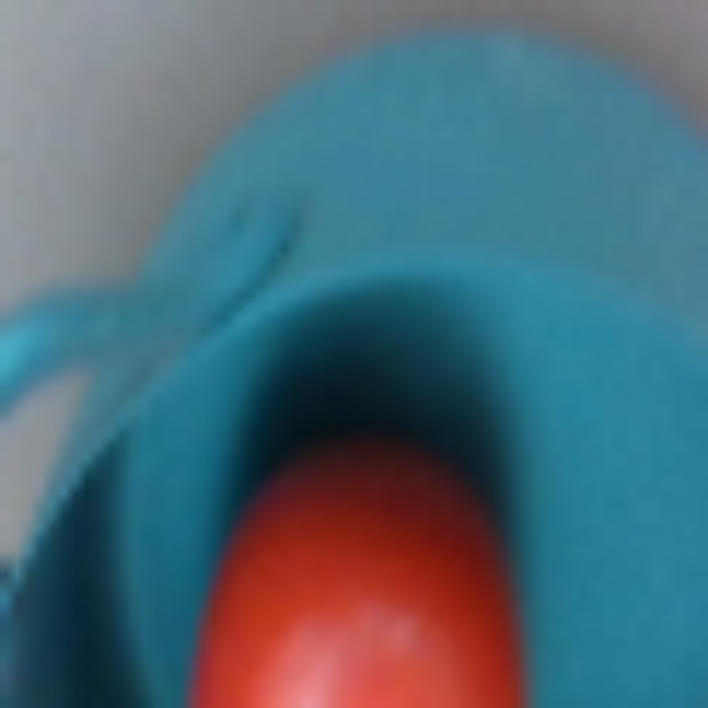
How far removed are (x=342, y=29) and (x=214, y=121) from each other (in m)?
0.024

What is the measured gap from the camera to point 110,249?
240mm

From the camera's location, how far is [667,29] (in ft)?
0.752

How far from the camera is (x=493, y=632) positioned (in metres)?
0.220

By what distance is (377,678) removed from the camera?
20.9 cm

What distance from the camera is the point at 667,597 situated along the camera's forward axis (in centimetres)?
25.1

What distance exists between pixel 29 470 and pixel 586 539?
0.324 ft

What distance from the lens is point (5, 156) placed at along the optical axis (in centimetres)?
23.6

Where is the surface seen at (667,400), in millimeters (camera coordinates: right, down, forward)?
(54, 6, 243)

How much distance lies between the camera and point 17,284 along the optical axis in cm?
24.2

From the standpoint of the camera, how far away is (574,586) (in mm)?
250

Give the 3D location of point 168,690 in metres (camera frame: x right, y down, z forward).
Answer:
(-0.034, 0.046, 0.253)

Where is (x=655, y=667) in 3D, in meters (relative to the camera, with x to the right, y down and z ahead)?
(0.055, 0.042, 0.254)

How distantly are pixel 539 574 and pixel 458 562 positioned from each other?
0.116 feet

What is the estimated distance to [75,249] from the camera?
240 millimetres

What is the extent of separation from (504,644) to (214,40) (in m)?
0.086
